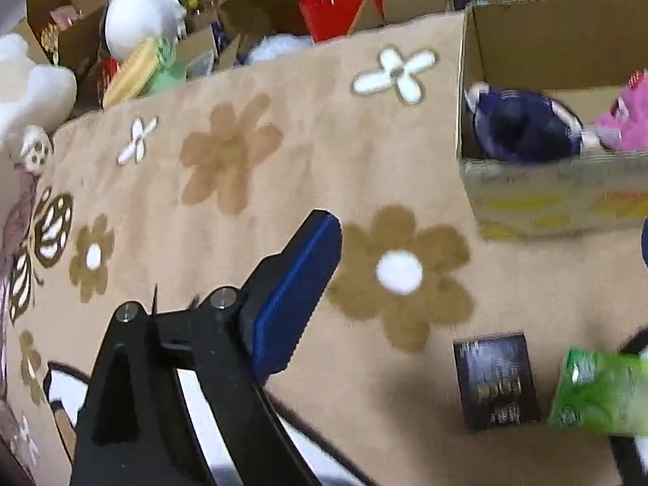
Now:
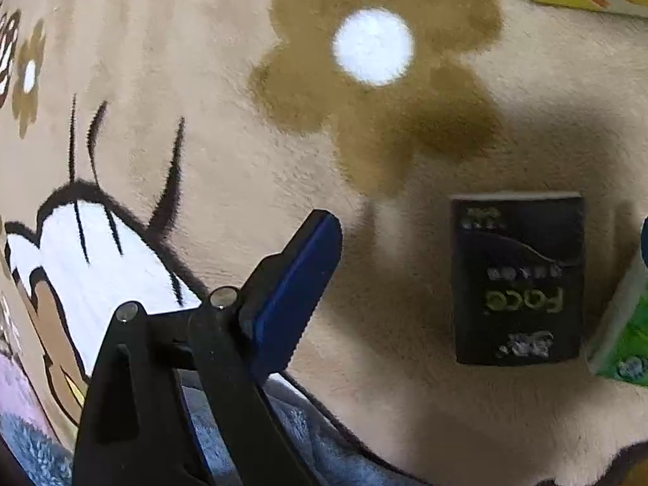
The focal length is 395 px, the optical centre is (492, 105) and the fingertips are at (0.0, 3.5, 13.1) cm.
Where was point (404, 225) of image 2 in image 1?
[428, 365]
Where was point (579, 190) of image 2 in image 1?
[526, 333]
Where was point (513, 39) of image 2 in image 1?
[478, 261]
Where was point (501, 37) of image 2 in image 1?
[471, 260]
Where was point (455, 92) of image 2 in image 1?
[450, 292]
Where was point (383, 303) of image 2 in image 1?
[420, 412]
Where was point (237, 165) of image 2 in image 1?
[323, 340]
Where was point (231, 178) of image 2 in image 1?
[318, 348]
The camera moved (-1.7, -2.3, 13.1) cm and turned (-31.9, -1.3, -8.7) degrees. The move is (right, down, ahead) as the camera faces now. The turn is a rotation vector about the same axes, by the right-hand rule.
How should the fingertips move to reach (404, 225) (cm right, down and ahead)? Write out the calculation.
In image 1: (428, 365)
Lens distortion: too large to triangulate
Depth ~ 14.5 cm
Right of the camera ~ -3.4 cm
Down from the camera ~ 4.6 cm
Offset = (right, down, depth) - fingertips = (-3.4, 4.6, 14.5) - (0.0, 3.5, 13.1) = (-3.4, 1.1, 1.4) cm
Between the fingers? maybe
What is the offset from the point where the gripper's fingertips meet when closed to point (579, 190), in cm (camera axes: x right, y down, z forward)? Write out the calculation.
In image 1: (526, 333)
Lens distortion: too large to triangulate
Depth ~ 14.5 cm
Right of the camera = (x - centre x) * depth / focal length = (579 - 492) * 14.5 / 395 = 3.2 cm
Down from the camera = (y - centre y) * depth / focal length = (190 - 105) * 14.5 / 395 = 3.1 cm
Offset = (right, down, depth) - fingertips = (3.2, 3.1, 14.5) - (0.0, 3.5, 13.1) = (3.2, -0.4, 1.4) cm
Between the fingers? maybe
